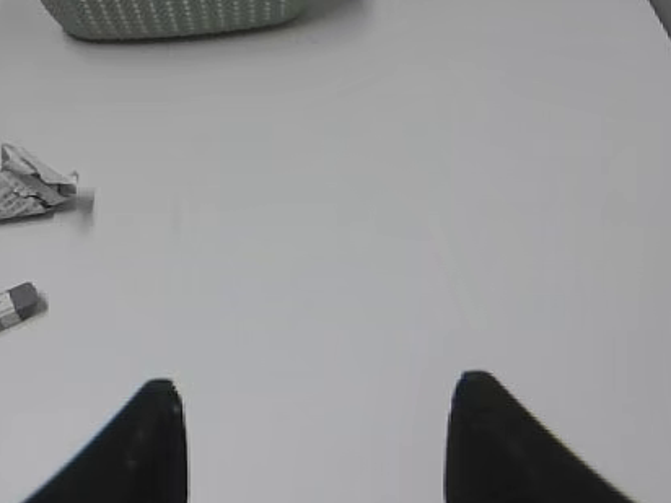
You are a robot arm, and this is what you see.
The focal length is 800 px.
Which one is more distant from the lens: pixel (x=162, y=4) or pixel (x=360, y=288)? pixel (x=162, y=4)
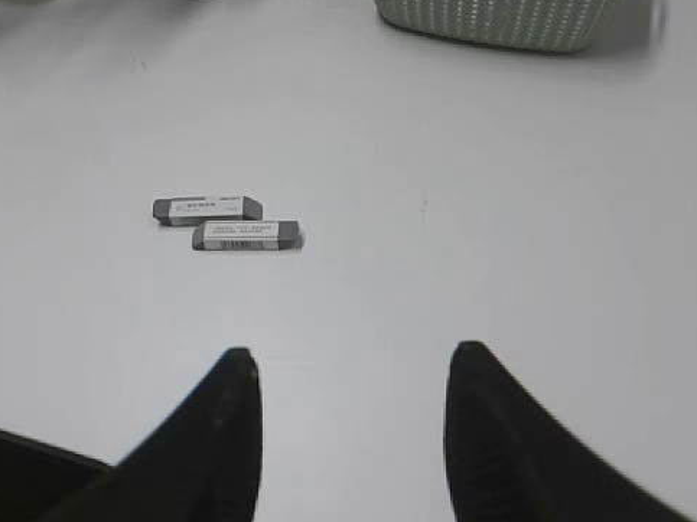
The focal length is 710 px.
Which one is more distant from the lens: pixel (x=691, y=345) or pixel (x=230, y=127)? pixel (x=230, y=127)
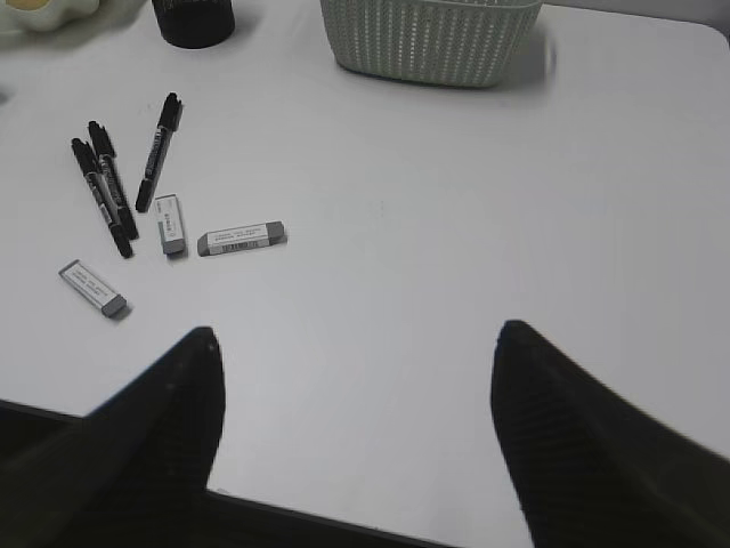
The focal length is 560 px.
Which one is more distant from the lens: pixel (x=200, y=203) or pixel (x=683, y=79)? pixel (x=683, y=79)
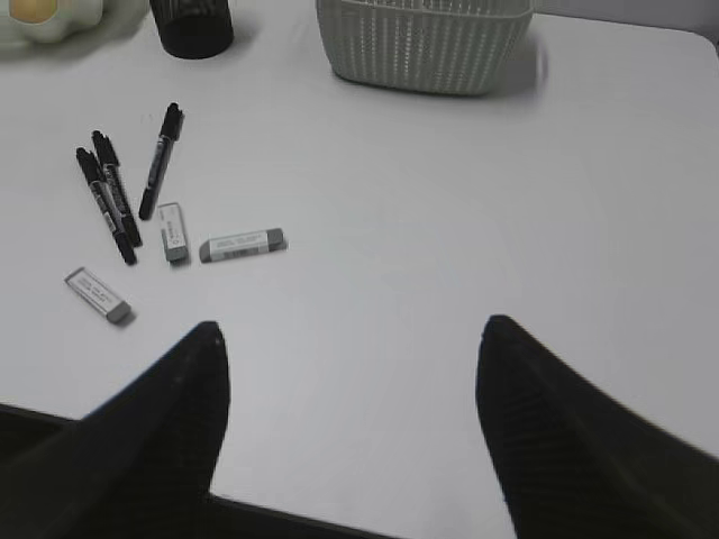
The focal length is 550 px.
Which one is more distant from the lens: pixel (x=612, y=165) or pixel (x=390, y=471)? pixel (x=612, y=165)
